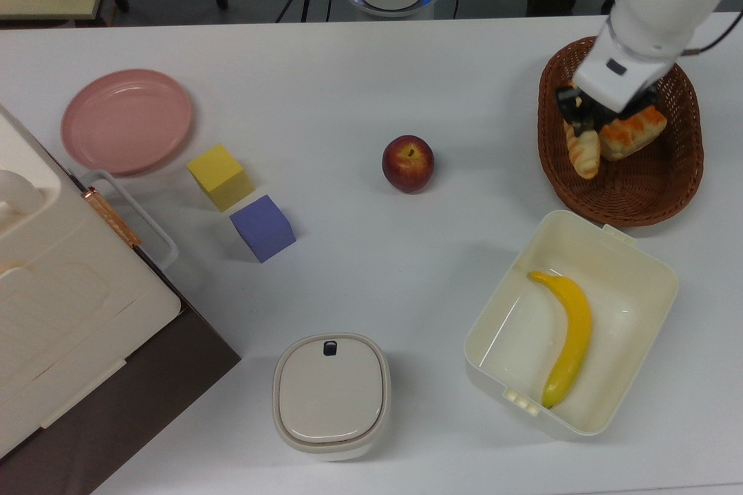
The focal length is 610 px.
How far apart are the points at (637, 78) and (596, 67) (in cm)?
4.3
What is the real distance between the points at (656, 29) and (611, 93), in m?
0.08
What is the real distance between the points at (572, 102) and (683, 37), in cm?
18.1
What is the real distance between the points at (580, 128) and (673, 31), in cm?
25.3
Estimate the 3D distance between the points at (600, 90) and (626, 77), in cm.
2.9
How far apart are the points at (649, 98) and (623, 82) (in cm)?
15.6
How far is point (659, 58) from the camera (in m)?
0.63
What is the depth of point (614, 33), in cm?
63.2
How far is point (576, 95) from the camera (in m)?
0.76
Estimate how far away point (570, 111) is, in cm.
77.7
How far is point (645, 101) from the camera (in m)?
0.78
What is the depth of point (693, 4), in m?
0.55
